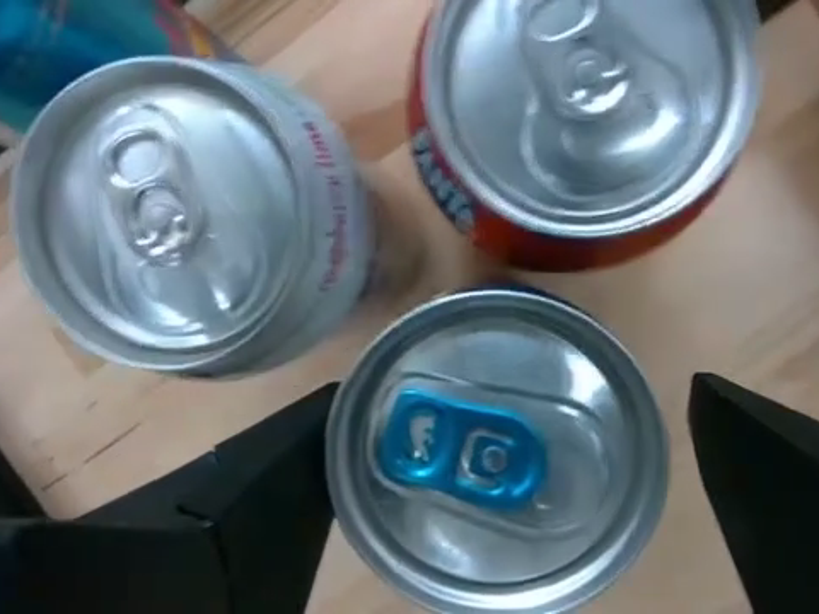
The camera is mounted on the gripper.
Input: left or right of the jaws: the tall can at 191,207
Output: Left
